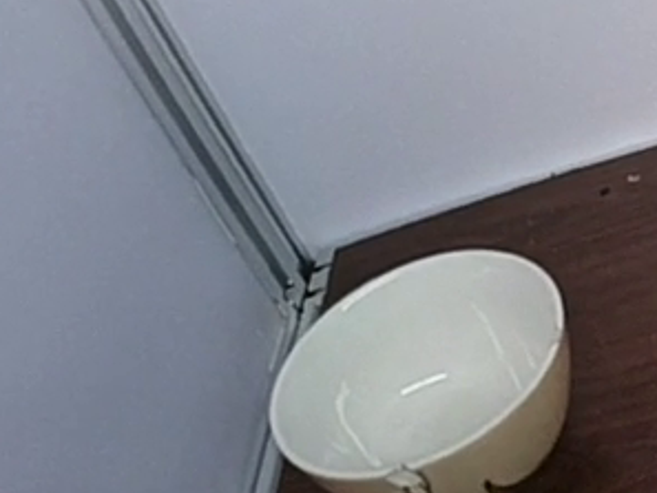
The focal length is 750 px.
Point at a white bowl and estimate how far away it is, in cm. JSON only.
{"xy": [421, 385], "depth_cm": 32.0}
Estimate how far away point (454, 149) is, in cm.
48.6
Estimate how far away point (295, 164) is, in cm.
50.1
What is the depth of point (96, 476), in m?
0.31
